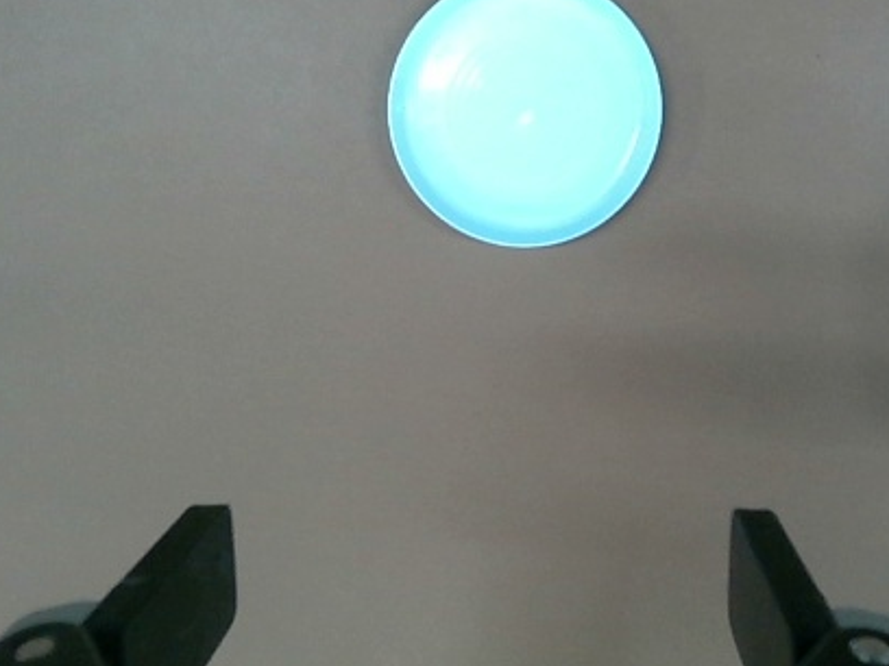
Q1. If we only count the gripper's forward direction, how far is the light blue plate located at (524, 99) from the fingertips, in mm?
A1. 431

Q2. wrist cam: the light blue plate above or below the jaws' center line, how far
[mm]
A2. 121 up

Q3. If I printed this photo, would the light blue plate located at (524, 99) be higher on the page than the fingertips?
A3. yes

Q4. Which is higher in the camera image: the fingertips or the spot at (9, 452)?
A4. the spot at (9, 452)

